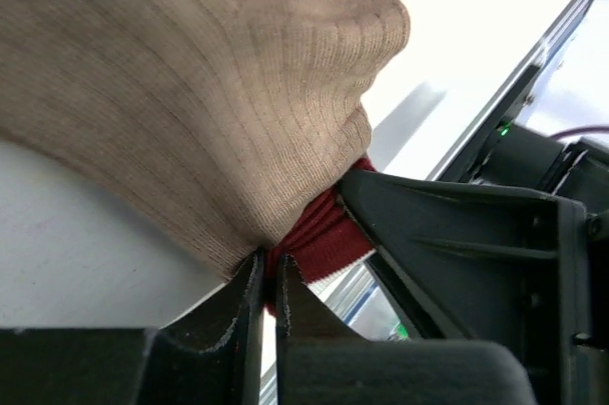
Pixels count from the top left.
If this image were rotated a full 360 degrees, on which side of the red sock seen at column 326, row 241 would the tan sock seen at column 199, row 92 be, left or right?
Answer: Left
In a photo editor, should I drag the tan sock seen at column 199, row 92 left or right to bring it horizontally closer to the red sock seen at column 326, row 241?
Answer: Right
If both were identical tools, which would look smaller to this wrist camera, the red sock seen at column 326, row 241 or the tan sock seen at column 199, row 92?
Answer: The red sock
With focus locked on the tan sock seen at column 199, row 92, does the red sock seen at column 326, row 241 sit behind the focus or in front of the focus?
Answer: Behind the focus
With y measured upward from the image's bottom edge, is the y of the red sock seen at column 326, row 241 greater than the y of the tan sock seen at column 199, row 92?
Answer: No
